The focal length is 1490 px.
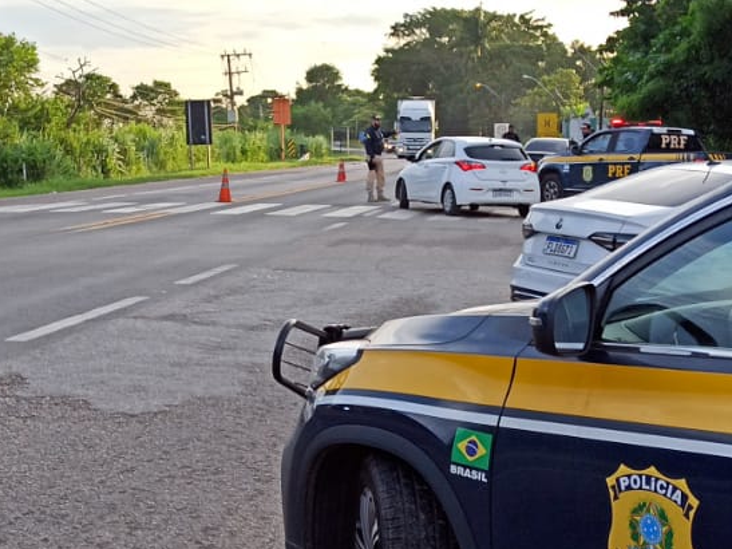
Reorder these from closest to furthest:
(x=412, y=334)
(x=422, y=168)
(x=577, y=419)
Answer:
(x=577, y=419), (x=412, y=334), (x=422, y=168)

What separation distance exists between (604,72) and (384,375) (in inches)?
2628

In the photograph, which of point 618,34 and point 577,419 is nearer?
point 577,419

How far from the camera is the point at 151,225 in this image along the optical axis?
82.8ft

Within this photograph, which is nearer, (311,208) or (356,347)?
(356,347)

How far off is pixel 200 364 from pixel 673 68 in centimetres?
4316

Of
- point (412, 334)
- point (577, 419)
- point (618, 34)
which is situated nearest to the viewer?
point (577, 419)

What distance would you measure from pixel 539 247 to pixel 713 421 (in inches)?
344

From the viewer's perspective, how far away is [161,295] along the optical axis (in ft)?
47.4

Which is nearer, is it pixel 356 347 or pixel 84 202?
pixel 356 347

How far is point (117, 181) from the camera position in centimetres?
5564

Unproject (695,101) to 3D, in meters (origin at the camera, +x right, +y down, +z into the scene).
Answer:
(11.01, -5.76, 51.42)

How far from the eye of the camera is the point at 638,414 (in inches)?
132

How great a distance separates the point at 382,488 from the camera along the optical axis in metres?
4.17

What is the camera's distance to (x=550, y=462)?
356cm

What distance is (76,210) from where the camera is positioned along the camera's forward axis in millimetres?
30933

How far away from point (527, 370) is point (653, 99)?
1960 inches

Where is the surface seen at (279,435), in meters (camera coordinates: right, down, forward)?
(-0.47, 0.87, 8.01)

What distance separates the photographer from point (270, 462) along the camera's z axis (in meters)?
7.38

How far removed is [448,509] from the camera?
392 centimetres

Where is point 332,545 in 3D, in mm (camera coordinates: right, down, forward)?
(-105, 843, 4588)

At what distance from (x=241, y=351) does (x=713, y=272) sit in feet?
25.0

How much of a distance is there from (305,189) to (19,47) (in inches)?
633
